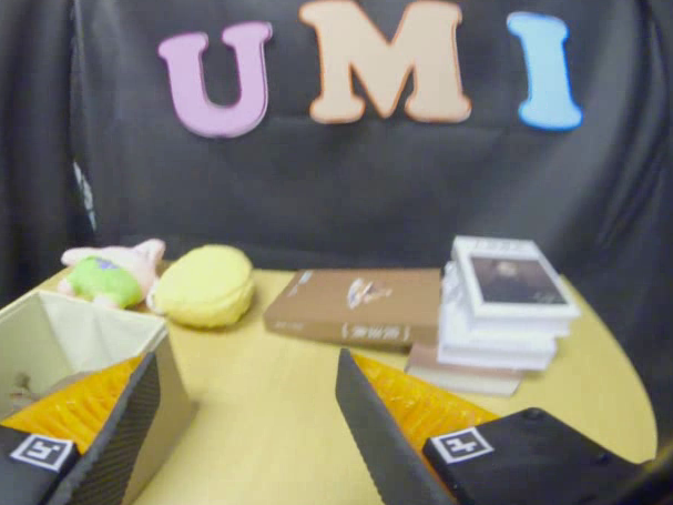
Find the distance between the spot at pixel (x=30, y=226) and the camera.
Approximately 71.6cm
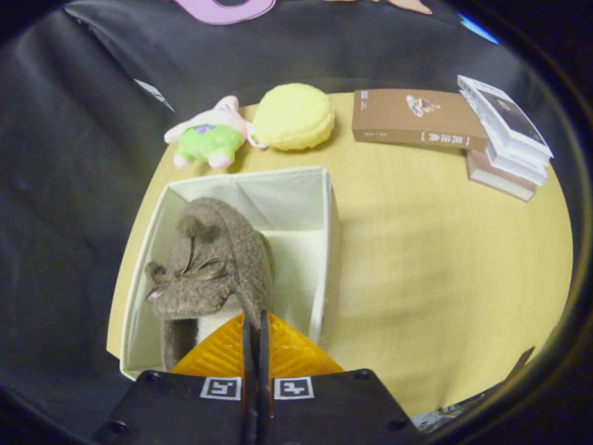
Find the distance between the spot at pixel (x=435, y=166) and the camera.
Approximately 36.7cm
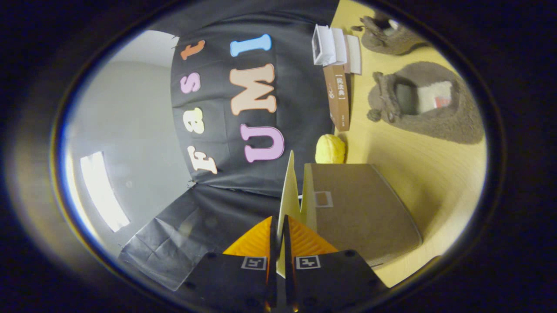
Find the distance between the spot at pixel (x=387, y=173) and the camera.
Approximately 21.3cm
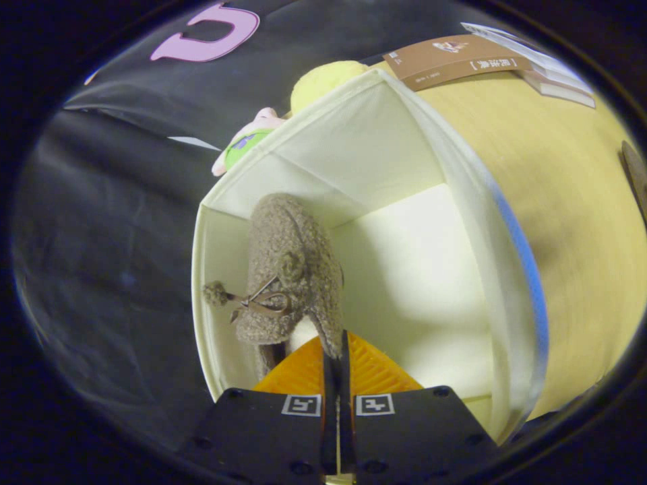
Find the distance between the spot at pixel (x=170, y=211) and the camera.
Approximately 54.8cm
